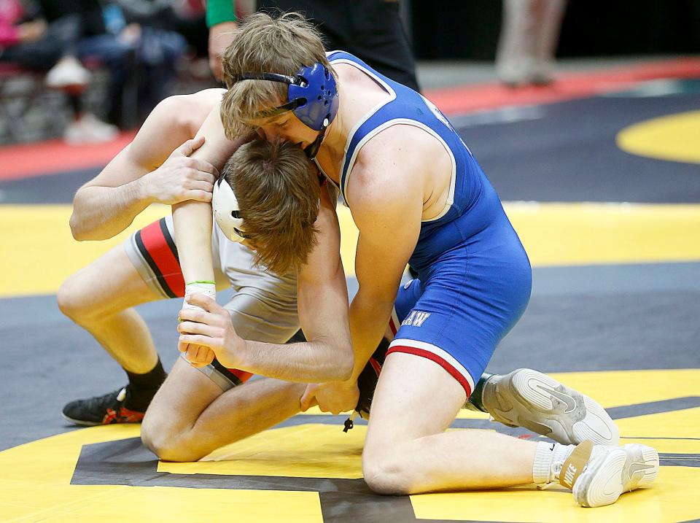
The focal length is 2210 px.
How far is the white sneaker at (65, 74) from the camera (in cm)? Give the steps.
Opposite edges: (46, 74), (90, 74)
True size parallel to the image plane ≈ 38.3 cm
Size in pixels = 90 - 46 = 44 px
Distance = focal length × true size / size in pixels = 2210 × 38.3 / 44 = 1923.7 cm
